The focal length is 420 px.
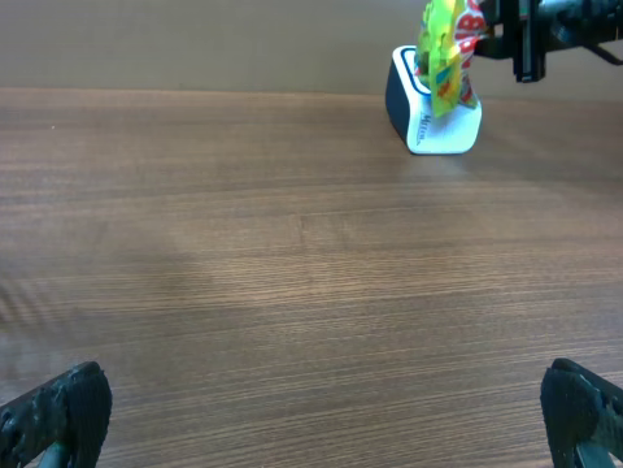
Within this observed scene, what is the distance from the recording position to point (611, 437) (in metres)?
0.068

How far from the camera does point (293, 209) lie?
0.391m

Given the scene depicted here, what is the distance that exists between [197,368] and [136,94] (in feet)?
1.383

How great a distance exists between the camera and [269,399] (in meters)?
0.249

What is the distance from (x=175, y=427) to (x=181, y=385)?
0.025 metres

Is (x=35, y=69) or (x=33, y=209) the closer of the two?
(x=33, y=209)

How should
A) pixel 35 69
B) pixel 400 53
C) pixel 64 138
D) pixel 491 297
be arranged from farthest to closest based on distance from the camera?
pixel 35 69 > pixel 400 53 > pixel 64 138 > pixel 491 297

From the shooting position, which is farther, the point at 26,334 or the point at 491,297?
the point at 491,297

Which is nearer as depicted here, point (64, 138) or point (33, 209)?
point (33, 209)

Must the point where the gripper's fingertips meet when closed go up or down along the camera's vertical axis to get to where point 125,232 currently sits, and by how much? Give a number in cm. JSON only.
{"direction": "up", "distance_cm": 3.6}

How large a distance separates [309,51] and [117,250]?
1.233 feet

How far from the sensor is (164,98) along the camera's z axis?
1.800 feet

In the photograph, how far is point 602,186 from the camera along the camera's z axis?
46.9 centimetres

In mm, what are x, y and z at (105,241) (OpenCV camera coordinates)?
(-163, 6, 341)

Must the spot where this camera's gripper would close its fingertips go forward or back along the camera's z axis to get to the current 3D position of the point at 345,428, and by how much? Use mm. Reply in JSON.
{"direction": "forward", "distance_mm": 143}

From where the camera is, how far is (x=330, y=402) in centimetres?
24.9

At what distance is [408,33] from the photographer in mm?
566

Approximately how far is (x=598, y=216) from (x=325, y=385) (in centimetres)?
35.1

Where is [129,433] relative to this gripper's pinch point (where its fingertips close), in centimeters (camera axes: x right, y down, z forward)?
(-10.1, 7.3, 13.4)

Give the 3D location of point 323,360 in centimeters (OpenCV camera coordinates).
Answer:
(0.8, 8.1, 27.1)

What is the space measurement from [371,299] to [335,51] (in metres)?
0.391

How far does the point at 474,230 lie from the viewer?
387 mm

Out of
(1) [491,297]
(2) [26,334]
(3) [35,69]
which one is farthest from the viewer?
(3) [35,69]

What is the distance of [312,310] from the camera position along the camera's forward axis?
303 millimetres

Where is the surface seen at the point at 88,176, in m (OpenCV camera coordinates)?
(-0.211, -0.055, 0.408)

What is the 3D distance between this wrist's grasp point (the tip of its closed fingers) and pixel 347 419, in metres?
0.165

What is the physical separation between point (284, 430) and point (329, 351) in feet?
0.194
